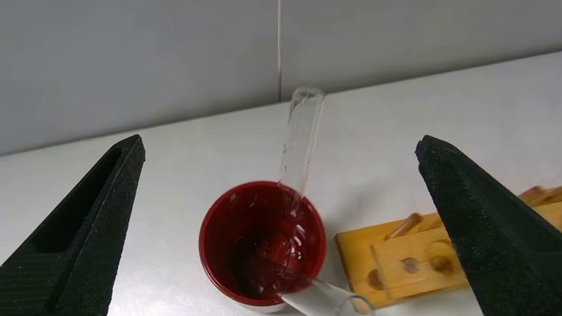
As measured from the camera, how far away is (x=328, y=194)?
33.7cm

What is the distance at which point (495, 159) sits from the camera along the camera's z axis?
1.166ft

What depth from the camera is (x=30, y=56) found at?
26.8cm

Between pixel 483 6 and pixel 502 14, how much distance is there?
31mm

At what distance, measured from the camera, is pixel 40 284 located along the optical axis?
63 millimetres

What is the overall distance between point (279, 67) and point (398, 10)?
11.9 cm

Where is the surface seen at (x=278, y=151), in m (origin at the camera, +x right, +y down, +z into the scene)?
(-0.003, -0.006, 0.359)

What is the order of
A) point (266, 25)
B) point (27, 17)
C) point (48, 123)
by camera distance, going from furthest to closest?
point (48, 123) → point (266, 25) → point (27, 17)

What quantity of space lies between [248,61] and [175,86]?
7.6cm

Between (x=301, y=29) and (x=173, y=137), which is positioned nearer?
(x=301, y=29)

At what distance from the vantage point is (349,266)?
295 millimetres

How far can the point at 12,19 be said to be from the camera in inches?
9.44

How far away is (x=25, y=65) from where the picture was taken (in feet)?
0.899

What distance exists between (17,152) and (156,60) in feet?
0.662

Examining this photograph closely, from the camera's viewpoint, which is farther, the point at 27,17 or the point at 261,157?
the point at 261,157

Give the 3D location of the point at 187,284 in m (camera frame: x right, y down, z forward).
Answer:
(-0.081, 0.109, 0.298)

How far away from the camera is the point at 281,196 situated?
245mm

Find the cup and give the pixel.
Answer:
(233, 269)
